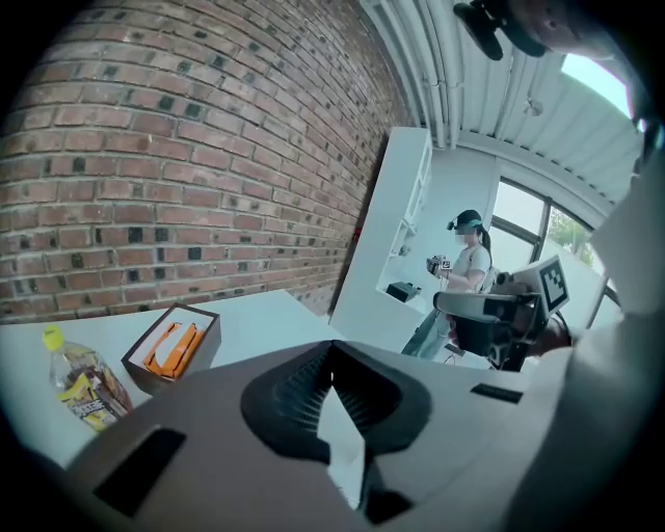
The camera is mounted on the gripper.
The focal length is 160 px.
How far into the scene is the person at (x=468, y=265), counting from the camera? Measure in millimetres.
919
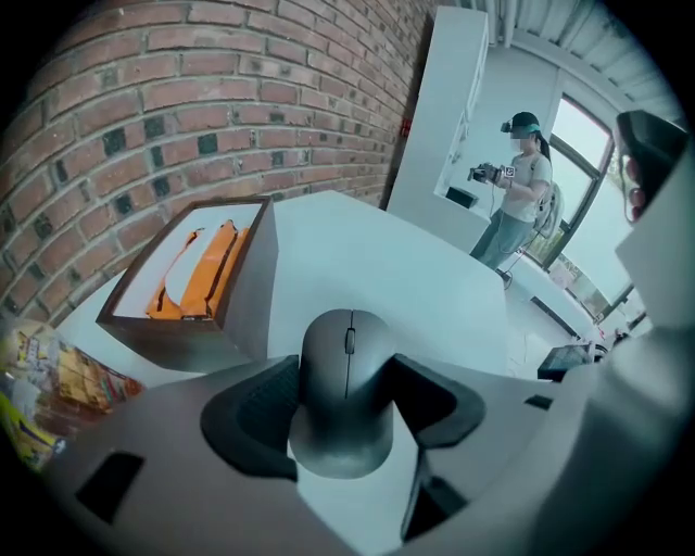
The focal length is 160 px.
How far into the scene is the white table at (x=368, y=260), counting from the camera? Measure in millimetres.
292
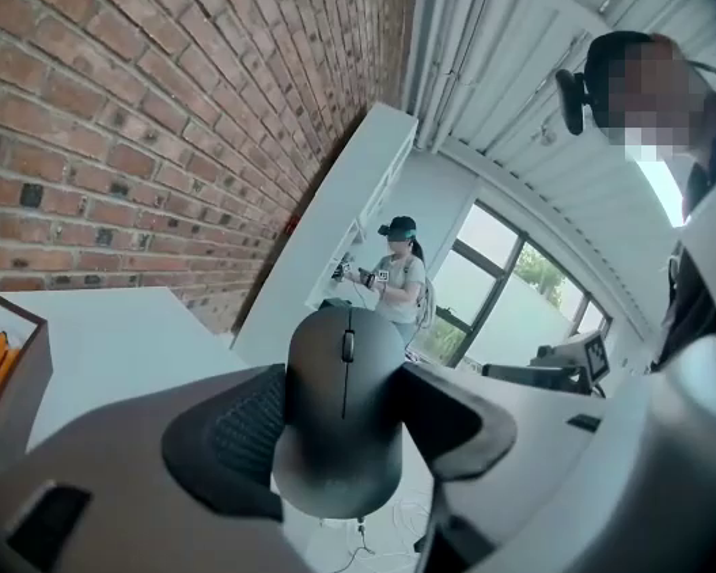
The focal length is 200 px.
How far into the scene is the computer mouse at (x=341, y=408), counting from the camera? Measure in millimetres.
95
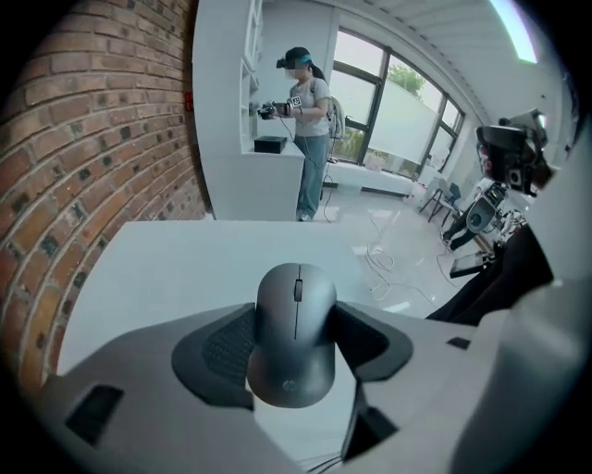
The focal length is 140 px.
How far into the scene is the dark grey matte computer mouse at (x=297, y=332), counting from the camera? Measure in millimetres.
72
